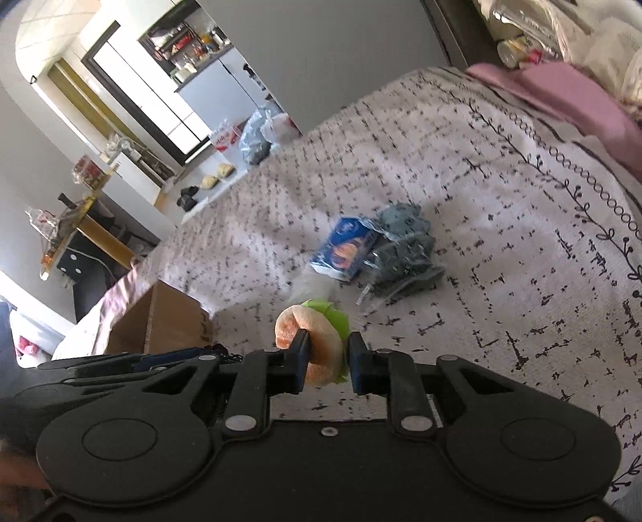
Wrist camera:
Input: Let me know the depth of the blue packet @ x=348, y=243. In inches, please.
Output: 12.4 in.
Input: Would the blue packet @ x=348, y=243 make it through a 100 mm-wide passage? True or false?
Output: True.
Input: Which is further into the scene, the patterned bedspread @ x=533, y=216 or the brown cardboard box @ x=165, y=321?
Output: The brown cardboard box.
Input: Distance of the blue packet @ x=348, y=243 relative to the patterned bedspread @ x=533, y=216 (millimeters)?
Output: 190 mm.
